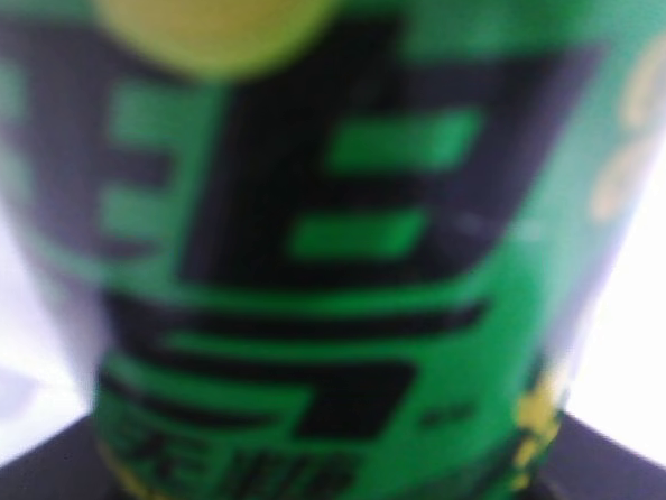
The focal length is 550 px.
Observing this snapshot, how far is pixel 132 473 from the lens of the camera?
6.5 centimetres

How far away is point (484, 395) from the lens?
6.4 cm

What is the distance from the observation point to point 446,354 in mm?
58

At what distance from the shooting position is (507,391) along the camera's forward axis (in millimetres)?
66

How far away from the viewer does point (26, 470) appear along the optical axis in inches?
2.55

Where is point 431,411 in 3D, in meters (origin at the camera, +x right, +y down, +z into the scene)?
(0.011, 0.018, 0.062)

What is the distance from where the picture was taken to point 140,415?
0.07 meters

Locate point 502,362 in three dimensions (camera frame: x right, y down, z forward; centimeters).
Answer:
(1.9, 1.3, 6.3)

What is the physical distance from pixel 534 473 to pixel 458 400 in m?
0.01

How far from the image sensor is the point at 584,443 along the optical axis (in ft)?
0.24

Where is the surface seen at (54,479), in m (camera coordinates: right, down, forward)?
(-0.031, 0.026, 0.063)

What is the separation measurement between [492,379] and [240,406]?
2.8cm

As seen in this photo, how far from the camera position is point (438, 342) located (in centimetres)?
5.7

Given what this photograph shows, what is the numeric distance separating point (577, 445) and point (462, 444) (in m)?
0.02

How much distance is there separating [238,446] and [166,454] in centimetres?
1.0

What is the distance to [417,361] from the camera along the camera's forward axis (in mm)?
58

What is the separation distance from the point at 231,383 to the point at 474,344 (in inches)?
1.03
